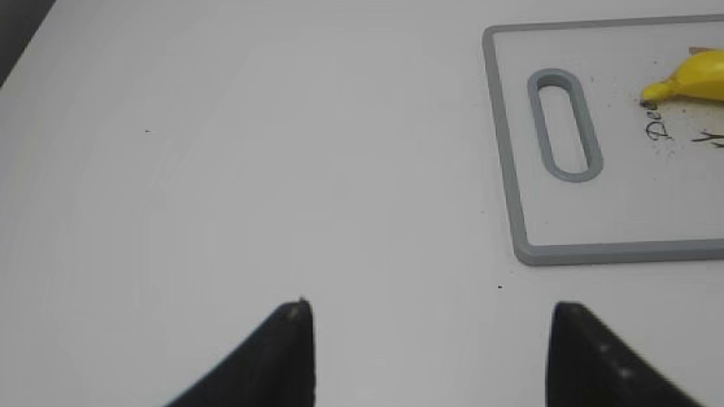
Q: Does the left side of the frame lie nearer to the grey slot handle than the right side does?
A: no
Q: Where would the grey slot handle land, top or bottom, once the image is given a quarter-turn counterclockwise?
A: top
